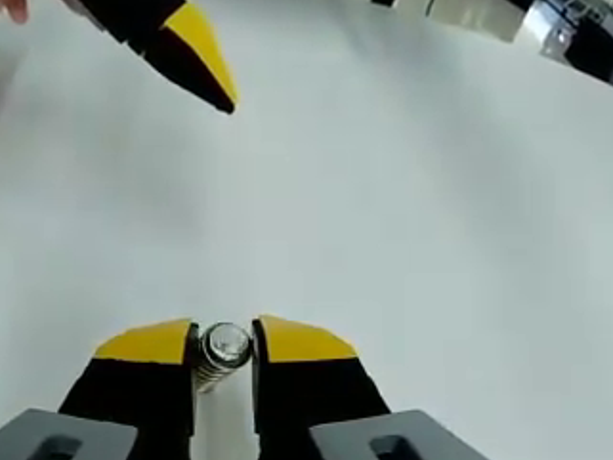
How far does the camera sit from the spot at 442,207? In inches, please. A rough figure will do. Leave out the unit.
10

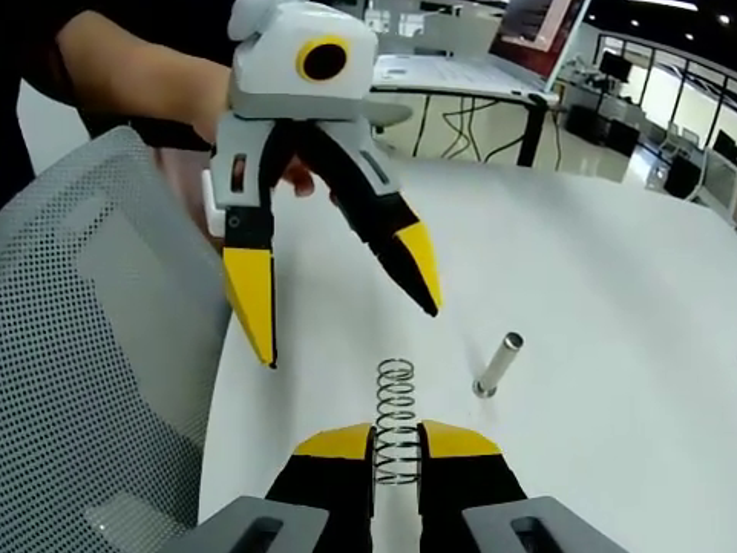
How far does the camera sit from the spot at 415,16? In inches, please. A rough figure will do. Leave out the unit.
146

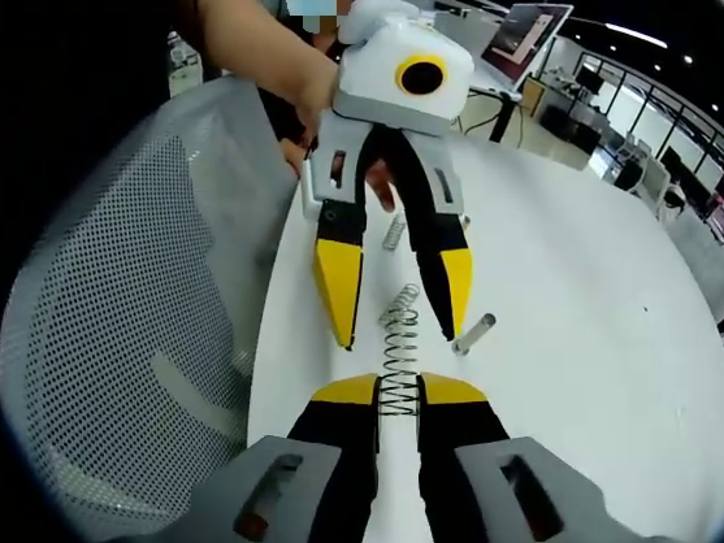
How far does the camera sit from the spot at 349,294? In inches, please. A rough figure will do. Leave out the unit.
5

